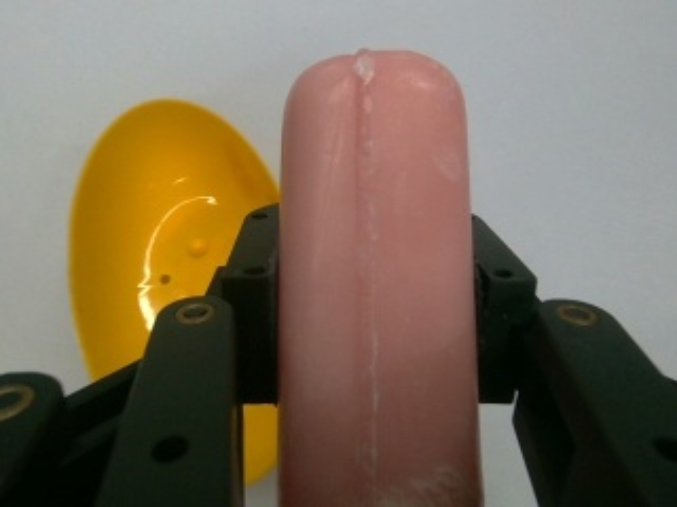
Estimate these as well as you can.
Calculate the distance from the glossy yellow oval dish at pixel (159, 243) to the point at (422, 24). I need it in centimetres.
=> 17.9 centimetres
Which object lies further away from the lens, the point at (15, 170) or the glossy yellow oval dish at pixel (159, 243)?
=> the point at (15, 170)
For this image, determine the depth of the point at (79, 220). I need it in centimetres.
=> 14.7 centimetres
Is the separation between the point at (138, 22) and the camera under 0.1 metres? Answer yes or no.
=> no
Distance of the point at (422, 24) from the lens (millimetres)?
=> 245 millimetres
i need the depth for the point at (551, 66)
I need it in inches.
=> 9.5 inches
